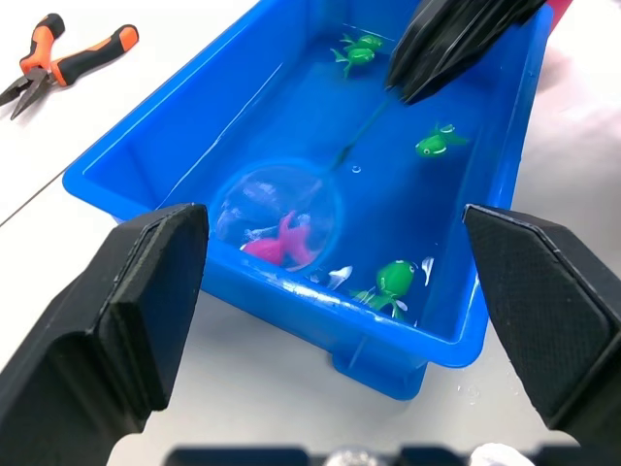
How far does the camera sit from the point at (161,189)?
22 cm

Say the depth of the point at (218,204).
23 cm

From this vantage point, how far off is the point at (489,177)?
20 cm

